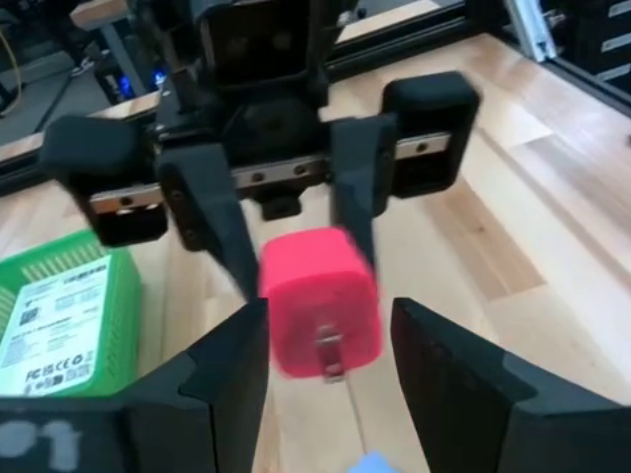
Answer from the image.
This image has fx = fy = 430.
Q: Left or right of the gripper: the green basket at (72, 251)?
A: left
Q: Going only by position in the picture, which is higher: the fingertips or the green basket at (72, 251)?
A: the green basket at (72, 251)
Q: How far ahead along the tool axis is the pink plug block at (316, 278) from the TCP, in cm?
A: around 1.2 cm
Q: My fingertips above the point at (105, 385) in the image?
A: yes
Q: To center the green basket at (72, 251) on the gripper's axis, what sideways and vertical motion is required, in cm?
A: left by 18.9 cm; down by 6.8 cm
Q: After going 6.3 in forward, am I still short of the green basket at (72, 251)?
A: yes
